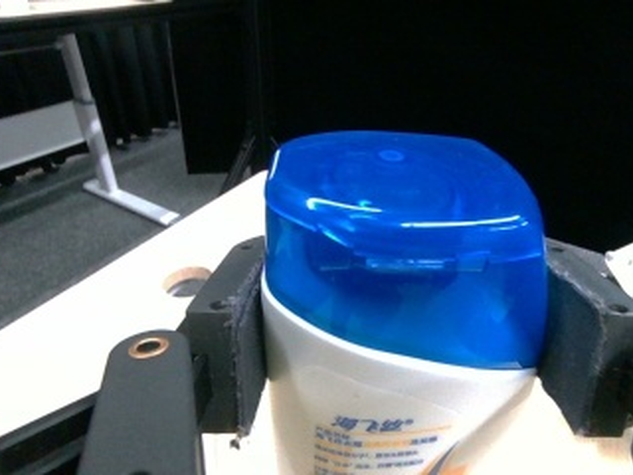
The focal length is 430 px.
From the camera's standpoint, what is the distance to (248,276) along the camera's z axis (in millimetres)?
83

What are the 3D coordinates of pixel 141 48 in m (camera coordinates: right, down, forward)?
(-0.819, -0.892, 2.106)

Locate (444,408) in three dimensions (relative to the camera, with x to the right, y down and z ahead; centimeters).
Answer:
(2.2, 3.0, 7.3)

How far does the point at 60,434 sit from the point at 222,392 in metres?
0.023

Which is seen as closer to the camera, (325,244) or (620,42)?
(325,244)

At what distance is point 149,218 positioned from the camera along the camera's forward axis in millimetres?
1642

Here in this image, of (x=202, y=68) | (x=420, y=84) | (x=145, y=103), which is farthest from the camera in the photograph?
(x=145, y=103)

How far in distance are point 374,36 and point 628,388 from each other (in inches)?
42.29

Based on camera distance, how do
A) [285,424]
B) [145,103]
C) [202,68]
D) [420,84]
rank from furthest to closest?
[145,103]
[202,68]
[420,84]
[285,424]

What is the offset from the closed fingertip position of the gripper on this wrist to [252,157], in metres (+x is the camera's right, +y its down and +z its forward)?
(-0.233, -0.278, 1.367)

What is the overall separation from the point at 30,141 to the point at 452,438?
1.762 metres

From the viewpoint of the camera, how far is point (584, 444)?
30.0 cm

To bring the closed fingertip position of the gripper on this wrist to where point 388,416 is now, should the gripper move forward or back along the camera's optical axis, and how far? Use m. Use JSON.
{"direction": "back", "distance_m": 0.038}

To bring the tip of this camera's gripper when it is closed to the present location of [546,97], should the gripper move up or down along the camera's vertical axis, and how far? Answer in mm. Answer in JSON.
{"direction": "up", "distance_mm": 288}

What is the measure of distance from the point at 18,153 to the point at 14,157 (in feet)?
0.058

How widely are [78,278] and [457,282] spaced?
1530 mm

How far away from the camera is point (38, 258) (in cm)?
146.5

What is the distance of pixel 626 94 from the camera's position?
2.383ft

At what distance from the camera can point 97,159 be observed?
1653mm

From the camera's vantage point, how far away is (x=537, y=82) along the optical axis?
2.684 feet

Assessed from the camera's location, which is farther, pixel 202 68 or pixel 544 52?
pixel 202 68

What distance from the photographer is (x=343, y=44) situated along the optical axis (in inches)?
42.59

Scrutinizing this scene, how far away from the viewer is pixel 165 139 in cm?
222.4

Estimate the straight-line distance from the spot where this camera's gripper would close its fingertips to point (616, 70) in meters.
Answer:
0.861

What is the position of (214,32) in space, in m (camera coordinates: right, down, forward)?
(-0.330, -0.671, 1.440)

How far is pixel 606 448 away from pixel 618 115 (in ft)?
2.264
